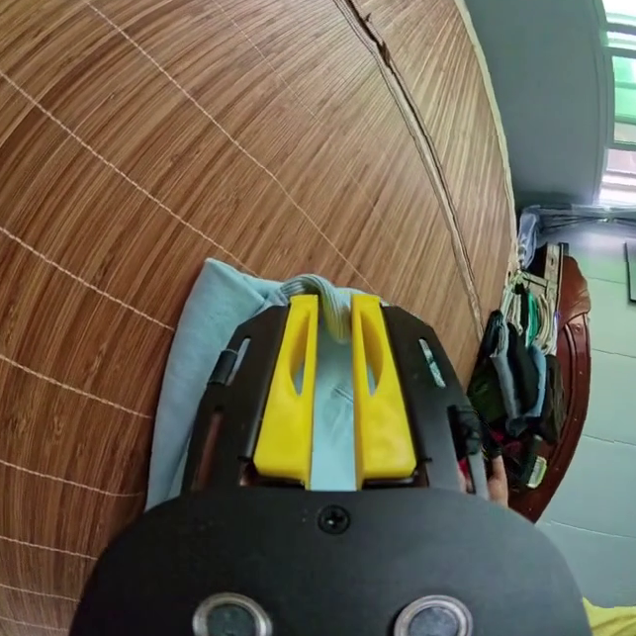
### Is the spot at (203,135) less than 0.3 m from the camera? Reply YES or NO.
YES

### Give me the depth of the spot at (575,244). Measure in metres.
1.560

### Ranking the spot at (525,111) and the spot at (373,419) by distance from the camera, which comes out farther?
spot at (525,111)

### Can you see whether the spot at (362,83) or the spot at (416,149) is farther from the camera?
spot at (416,149)

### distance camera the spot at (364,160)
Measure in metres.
0.236

